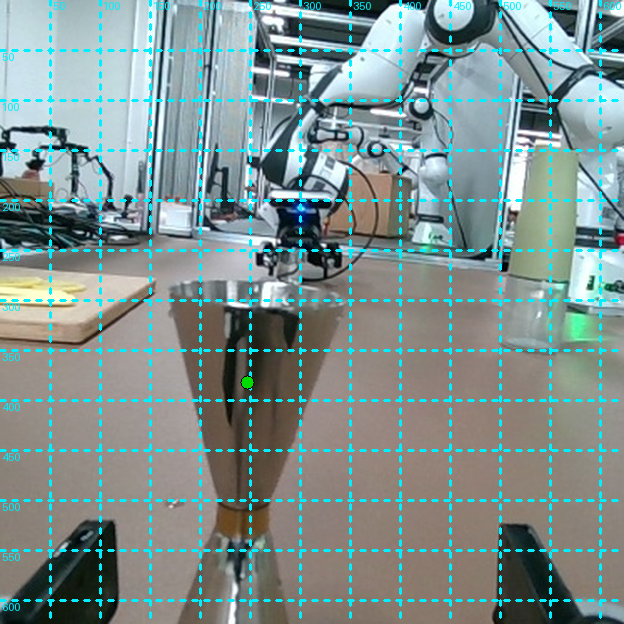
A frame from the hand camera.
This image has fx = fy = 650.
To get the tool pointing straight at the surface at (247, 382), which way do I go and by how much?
Go 15 mm left and 41 mm up.
